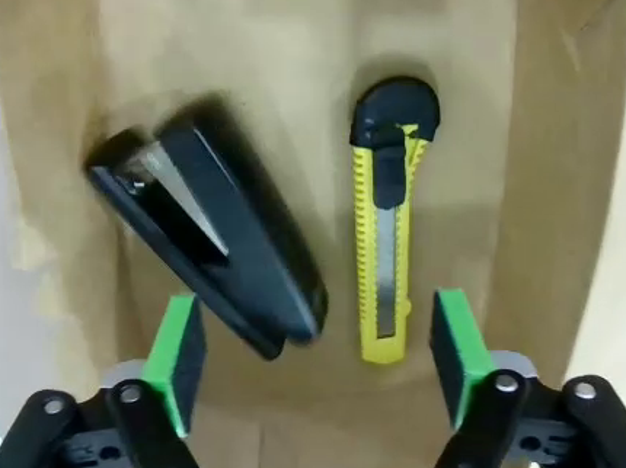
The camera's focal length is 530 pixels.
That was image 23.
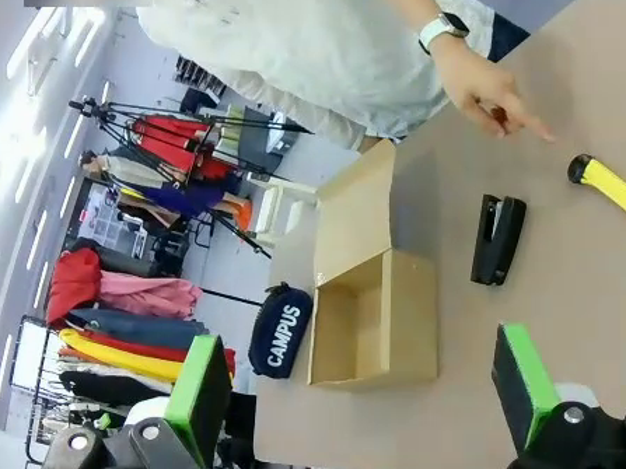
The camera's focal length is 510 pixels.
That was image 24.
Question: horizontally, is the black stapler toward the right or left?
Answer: Right.

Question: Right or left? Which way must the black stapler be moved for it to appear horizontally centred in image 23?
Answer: Right.

